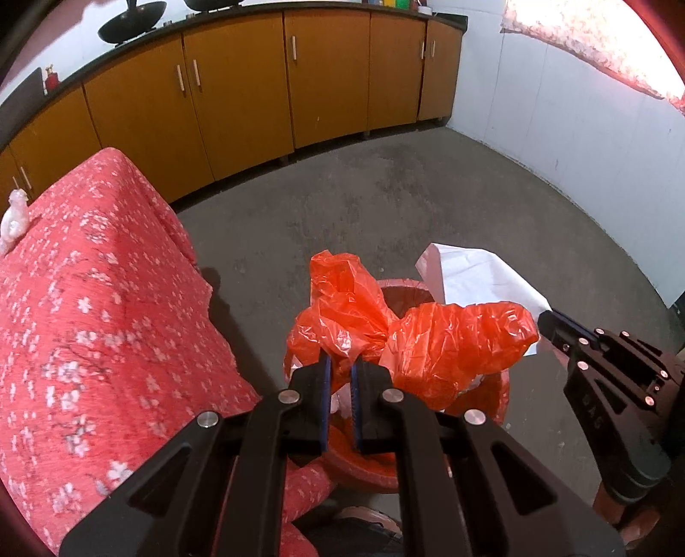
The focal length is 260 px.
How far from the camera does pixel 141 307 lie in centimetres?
14.9

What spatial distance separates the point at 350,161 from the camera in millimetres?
1148

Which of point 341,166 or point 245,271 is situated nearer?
point 245,271

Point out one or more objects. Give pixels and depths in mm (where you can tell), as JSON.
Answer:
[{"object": "small white crumpled wad", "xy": [15, 216]}, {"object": "red flowered cloth", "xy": [86, 300]}, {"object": "crumpled orange plastic bag", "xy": [410, 338], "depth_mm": 112}, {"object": "red bin", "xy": [402, 291], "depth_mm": 379}, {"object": "paper", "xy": [475, 274], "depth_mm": 189}]

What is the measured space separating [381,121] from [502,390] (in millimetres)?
1386

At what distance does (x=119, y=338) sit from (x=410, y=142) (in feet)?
5.03

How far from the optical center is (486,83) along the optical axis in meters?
1.10

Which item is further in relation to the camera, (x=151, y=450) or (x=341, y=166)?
(x=341, y=166)

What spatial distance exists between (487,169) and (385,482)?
4.677 feet

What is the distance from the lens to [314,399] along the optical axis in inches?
3.06

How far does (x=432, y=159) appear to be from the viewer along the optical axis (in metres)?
1.19

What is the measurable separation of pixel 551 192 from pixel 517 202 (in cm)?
40.8

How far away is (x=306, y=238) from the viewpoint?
0.84 meters

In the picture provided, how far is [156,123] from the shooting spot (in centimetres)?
63.9

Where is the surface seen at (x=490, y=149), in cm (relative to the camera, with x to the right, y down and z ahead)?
(95.6, -83.1, 135.5)

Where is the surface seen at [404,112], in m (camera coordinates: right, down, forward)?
(0.358, -0.949, 1.269)

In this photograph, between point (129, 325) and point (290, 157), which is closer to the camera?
point (129, 325)

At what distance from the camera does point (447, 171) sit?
111.4 cm
